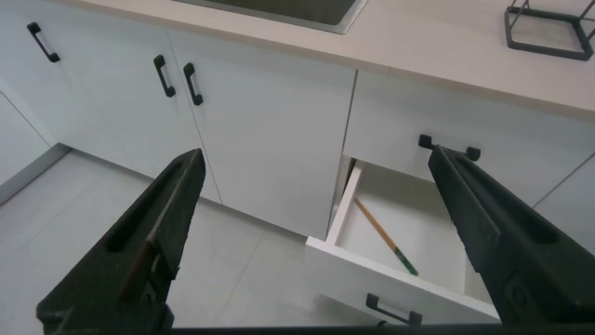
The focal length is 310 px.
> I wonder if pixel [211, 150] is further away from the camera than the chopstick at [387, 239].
Yes
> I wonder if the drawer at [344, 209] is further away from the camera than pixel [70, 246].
No
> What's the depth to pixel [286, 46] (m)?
The camera is 0.522 metres from pixel [286, 46].
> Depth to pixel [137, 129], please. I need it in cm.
Close to 94.4 centimetres.
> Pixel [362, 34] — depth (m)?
Roughly 0.549 metres.
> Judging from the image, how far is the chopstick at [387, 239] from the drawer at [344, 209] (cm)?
About 18.2 centimetres, straight-line.
